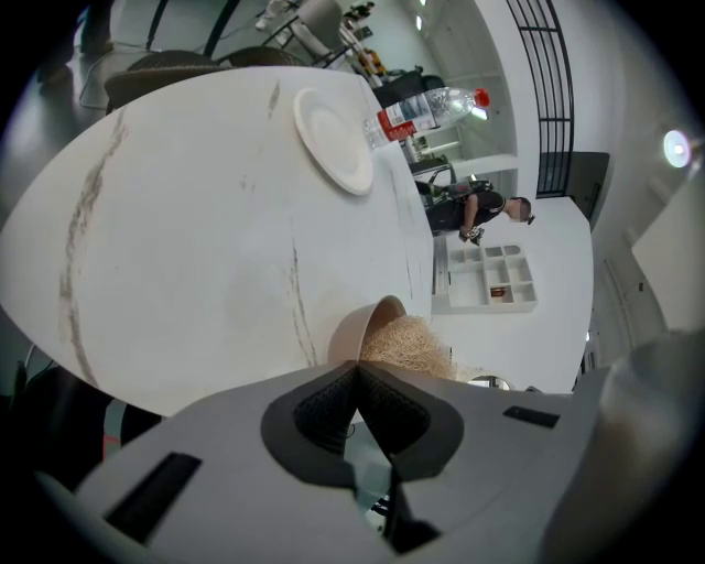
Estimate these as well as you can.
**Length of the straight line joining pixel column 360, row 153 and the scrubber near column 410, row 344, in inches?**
10.5 inches.

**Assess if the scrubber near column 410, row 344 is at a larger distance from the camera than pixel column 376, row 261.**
Nope.

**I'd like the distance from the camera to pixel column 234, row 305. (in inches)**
3.4 inches.

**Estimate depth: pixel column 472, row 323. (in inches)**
75.0 inches.

